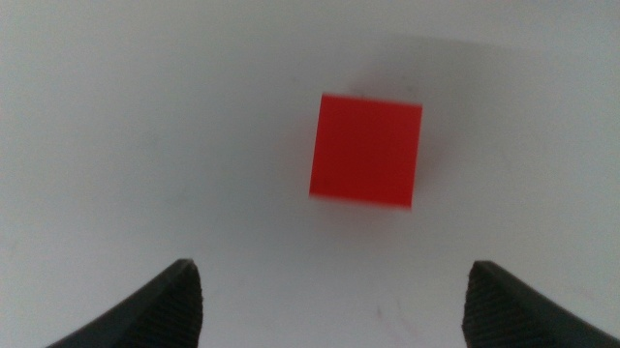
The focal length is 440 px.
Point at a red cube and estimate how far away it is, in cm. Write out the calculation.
Location: (369, 129)
Endpoints: (315, 144), (416, 156)
Size in pixels = √((416 − 315)² + (156 − 144)²) = 102 px
True size ≈ 4.8 cm
Depth = focal length × true size ÷ size in pixels = 440 × 4.8 ÷ 102 = 20.7 cm
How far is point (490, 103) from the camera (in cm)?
25.8
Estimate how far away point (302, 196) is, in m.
0.261
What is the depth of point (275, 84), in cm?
26.7
